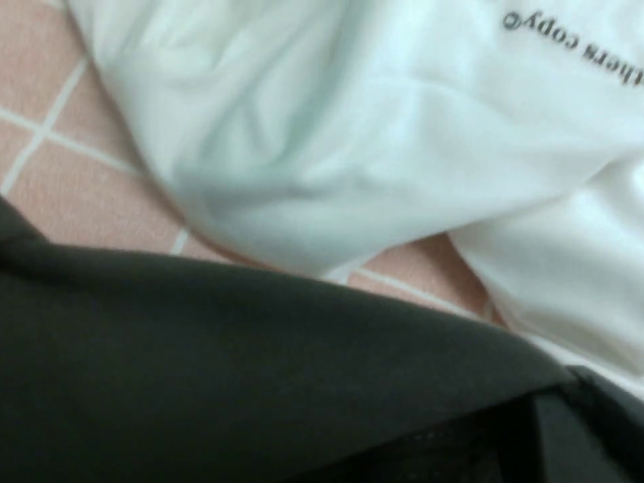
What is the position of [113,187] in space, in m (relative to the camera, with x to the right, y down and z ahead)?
(-0.060, -0.015, 0.175)

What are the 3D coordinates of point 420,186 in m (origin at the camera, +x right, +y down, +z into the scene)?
(0.026, -0.014, 0.159)

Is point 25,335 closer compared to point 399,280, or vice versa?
point 25,335

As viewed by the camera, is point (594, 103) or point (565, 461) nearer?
point (565, 461)

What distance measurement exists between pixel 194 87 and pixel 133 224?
42 millimetres

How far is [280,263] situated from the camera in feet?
0.563

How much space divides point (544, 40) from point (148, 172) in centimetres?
11.3

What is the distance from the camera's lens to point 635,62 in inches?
6.09

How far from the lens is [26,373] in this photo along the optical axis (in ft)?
0.484

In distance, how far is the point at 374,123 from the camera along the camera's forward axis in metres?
0.153

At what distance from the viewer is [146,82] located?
0.553 ft

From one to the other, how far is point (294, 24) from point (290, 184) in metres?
0.046

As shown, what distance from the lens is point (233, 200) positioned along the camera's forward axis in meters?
0.164

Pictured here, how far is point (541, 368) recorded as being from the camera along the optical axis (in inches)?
4.07

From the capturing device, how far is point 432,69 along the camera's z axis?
0.508ft

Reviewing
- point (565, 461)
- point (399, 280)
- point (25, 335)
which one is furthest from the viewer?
point (399, 280)

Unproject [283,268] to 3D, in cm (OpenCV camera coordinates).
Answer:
(-1.1, 0.8, 17.4)

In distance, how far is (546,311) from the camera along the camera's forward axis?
0.571ft

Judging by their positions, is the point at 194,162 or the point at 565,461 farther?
the point at 194,162

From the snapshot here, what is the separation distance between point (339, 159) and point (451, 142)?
29mm

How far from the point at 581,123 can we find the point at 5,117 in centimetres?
15.7

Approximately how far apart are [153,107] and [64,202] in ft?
0.120

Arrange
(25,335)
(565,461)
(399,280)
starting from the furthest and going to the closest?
(399,280)
(25,335)
(565,461)
